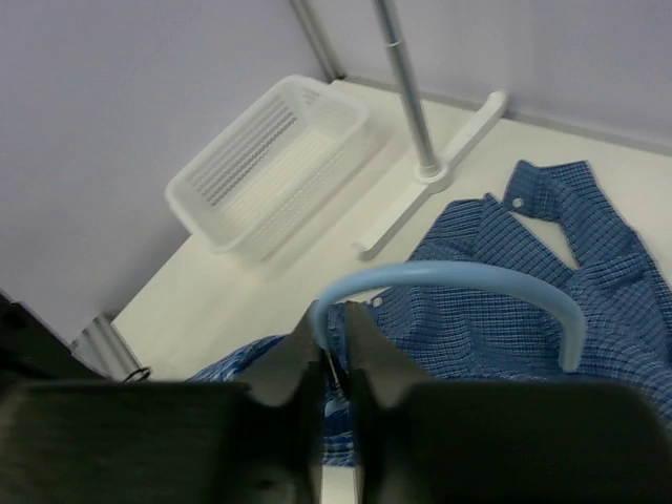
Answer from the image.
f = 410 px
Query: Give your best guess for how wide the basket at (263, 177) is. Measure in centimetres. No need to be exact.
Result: 34 centimetres
